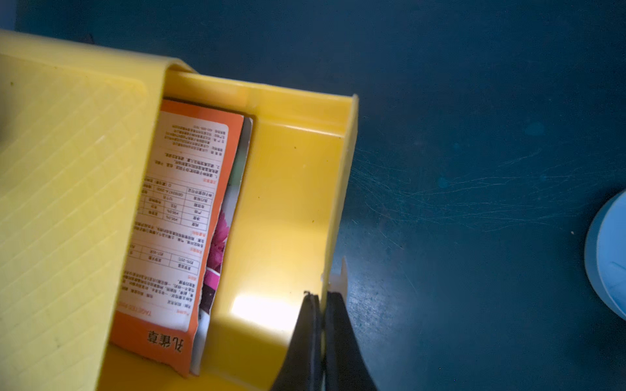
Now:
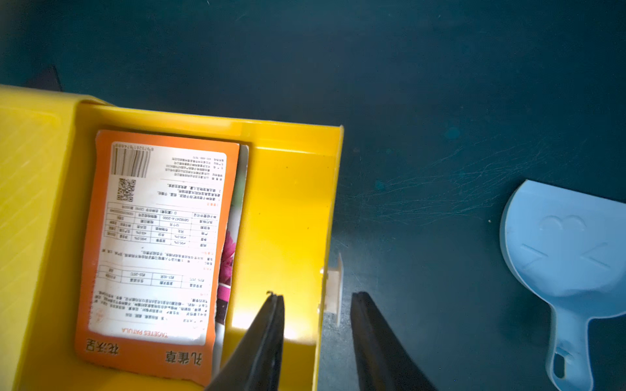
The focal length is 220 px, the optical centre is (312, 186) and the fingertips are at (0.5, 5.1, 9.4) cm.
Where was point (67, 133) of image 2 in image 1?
[154, 105]
